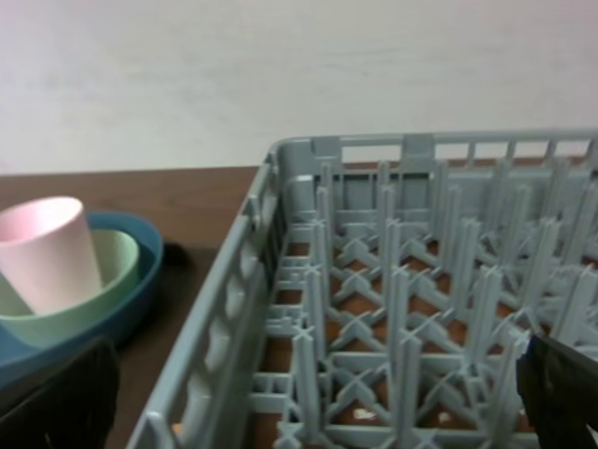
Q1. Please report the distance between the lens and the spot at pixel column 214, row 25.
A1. about 0.527 meters

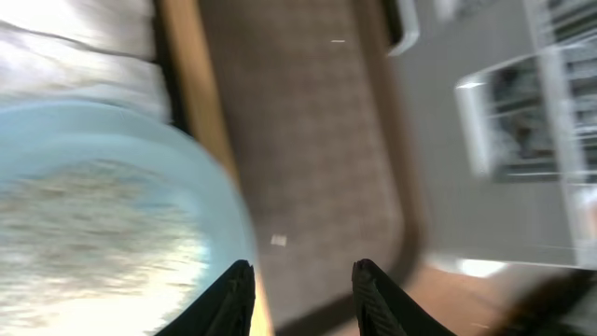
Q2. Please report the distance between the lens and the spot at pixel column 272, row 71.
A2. about 0.187 meters

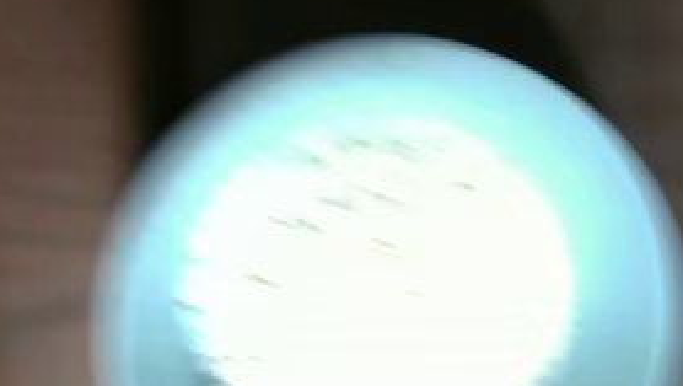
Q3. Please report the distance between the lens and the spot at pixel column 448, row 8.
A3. about 0.205 meters

